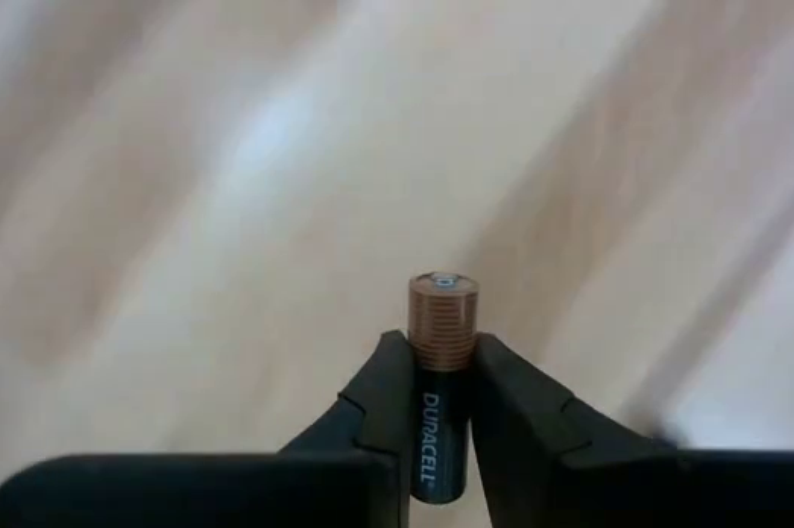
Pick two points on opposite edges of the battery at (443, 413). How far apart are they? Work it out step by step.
Real span ~ 4.7 cm
Opposite edges: (443, 273), (443, 502)
Span in the image = 502 - 273 = 229 px
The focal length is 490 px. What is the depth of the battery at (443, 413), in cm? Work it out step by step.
Distance from the camera = focal length * real span / span in the image = 490 * 4.7 / 229 = 10.1 cm
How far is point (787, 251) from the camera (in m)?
0.194
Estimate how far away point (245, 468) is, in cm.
3.6
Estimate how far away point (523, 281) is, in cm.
18.7
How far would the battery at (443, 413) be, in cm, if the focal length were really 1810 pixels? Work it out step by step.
Distance from the camera = focal length * real span / span in the image = 1810 * 4.7 / 229 = 37.1 cm
